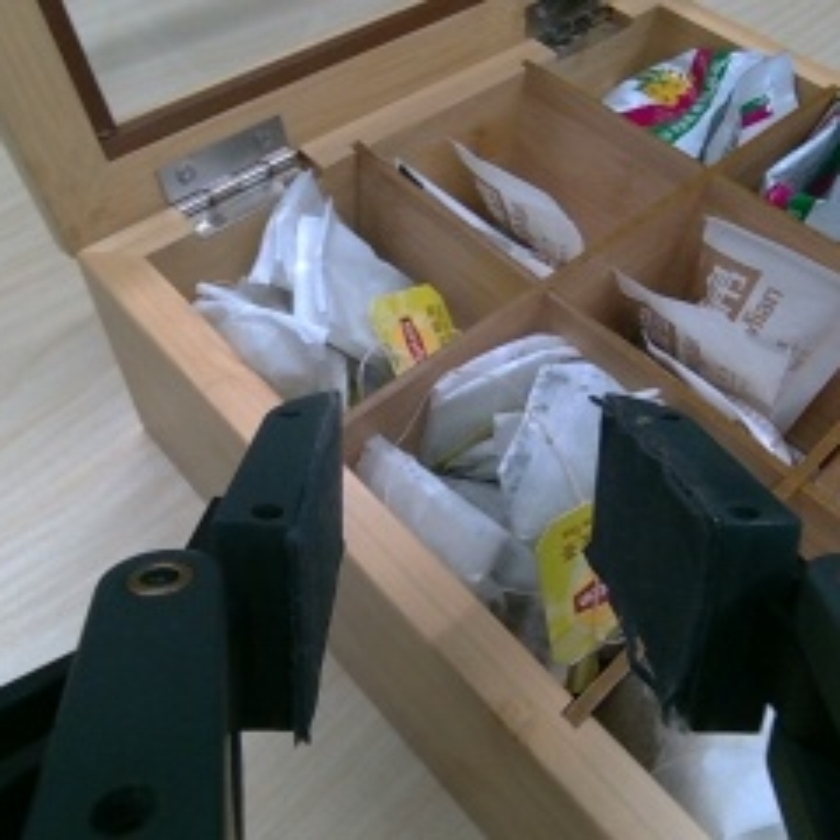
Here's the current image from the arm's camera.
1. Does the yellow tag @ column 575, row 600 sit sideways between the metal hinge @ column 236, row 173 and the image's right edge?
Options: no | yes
yes
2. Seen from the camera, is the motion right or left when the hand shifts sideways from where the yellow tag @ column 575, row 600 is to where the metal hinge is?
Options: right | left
left
